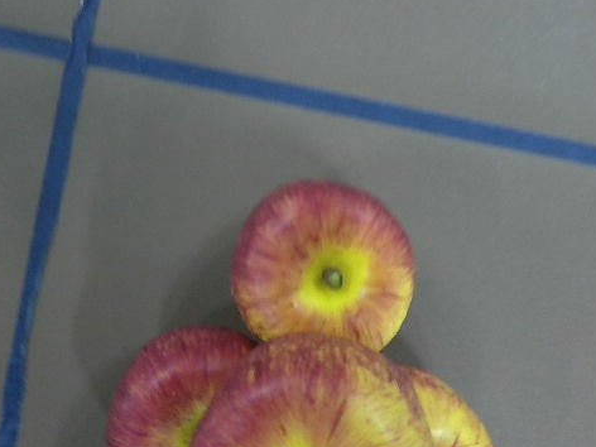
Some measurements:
The photo places pixel (474, 24) at a depth of 29 cm.
Taking depth into account, pixel (41, 27) and pixel (383, 81) are 17 cm apart.
Straight-line distance, pixel (299, 138) to pixel (482, 321): 13 cm.
The estimated distance from pixel (474, 24) to pixel (116, 445) is 25 cm.
The distance from the camera to pixel (356, 150) is 29 cm.
The z-distance from the camera to pixel (116, 445) is 23 cm.
Pixel (482, 321) sits 29 cm from the camera.
From where the picture was taken, pixel (383, 81) is about 29 cm away.
